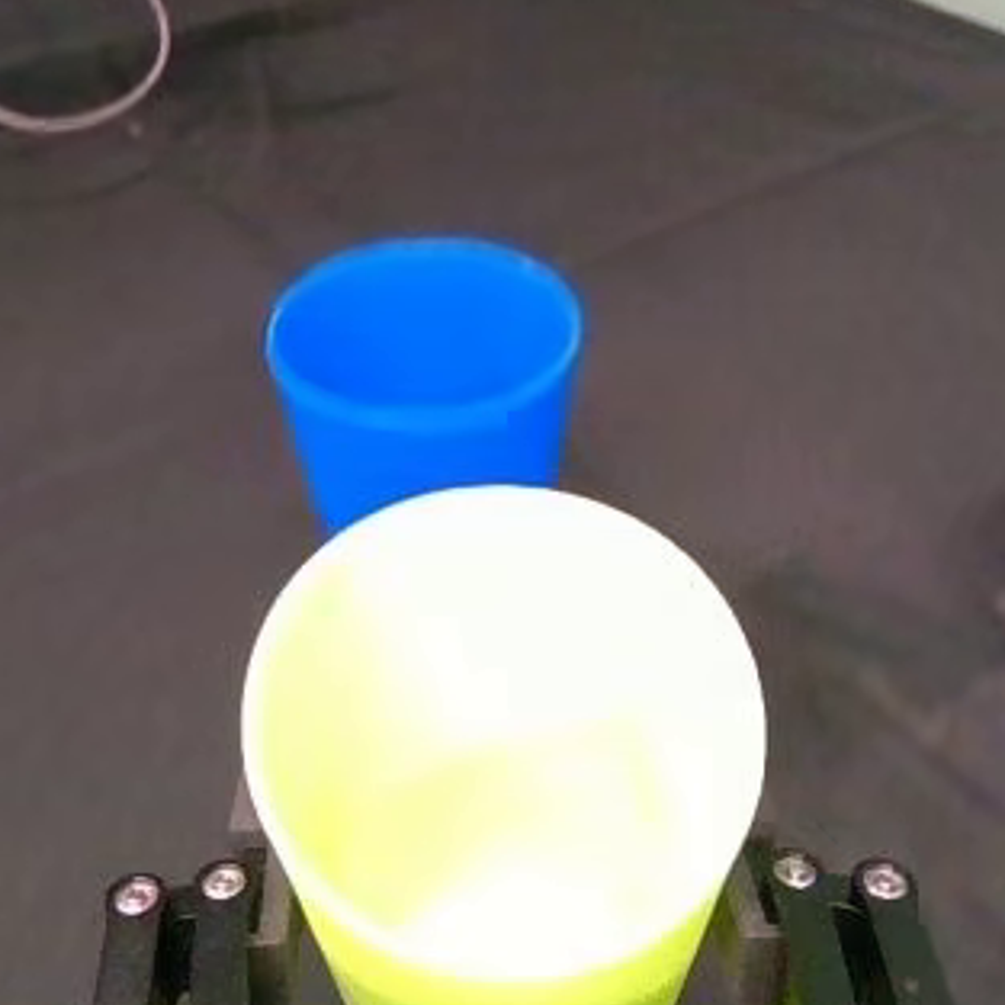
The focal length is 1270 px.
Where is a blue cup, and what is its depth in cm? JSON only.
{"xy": [422, 358], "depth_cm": 29.7}
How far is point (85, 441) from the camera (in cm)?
36.4
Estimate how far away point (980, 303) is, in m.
0.40
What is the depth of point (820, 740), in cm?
27.2
